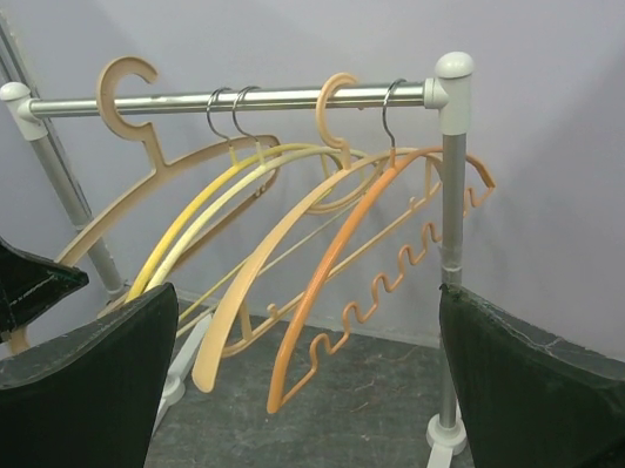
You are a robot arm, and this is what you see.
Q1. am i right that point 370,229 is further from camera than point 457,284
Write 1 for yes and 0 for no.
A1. 1

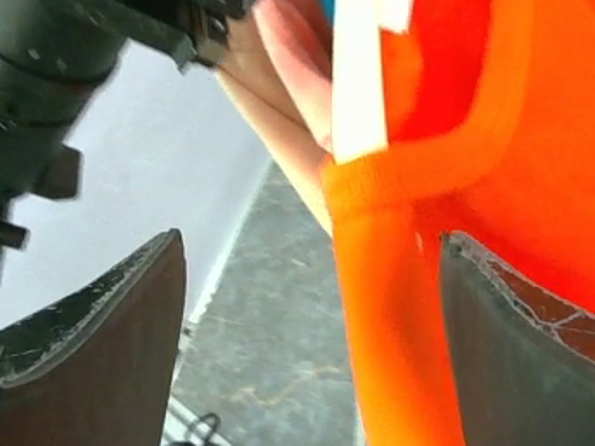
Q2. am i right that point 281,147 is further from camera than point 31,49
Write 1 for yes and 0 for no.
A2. 1

